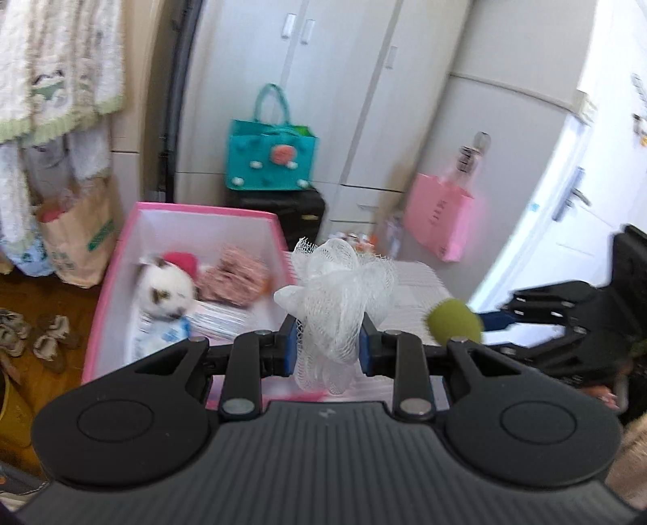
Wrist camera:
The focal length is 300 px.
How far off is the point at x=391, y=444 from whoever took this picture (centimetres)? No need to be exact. 5cm
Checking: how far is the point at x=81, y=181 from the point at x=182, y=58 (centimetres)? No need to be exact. 60cm
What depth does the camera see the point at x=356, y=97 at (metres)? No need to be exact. 1.07m
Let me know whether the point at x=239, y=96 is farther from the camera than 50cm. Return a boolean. True
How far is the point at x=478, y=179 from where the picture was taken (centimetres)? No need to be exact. 101cm
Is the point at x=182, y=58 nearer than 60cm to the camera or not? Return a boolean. False
